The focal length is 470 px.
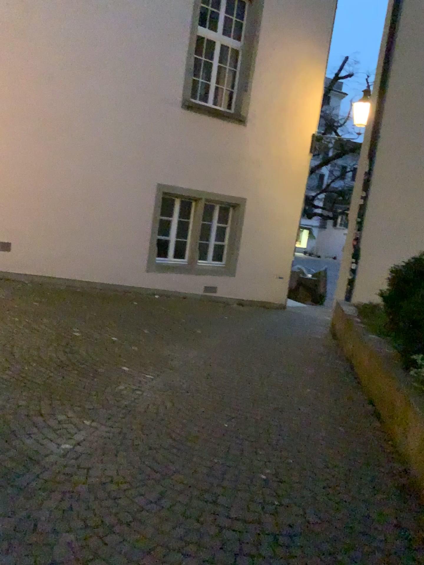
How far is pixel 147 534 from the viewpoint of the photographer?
7.15ft

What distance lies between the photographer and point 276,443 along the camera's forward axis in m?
3.27

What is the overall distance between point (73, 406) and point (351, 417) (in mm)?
2289

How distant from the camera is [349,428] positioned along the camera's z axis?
3738 millimetres

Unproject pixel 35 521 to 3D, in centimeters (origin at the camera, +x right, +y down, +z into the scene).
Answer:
(-82, 114, 218)

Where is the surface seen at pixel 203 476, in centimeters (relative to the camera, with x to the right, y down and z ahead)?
(-5, 117, 272)

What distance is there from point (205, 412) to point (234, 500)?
1.22 metres

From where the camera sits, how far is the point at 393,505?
2.64m

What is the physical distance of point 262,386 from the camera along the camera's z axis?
4555 mm

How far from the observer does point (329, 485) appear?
279 cm

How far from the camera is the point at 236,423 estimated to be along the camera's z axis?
355 cm

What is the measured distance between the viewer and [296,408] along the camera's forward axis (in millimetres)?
4027

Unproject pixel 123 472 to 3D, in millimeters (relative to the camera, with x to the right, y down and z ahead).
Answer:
(-500, 1121, 2680)

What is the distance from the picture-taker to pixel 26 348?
14.5 feet

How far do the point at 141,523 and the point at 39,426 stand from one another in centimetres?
117
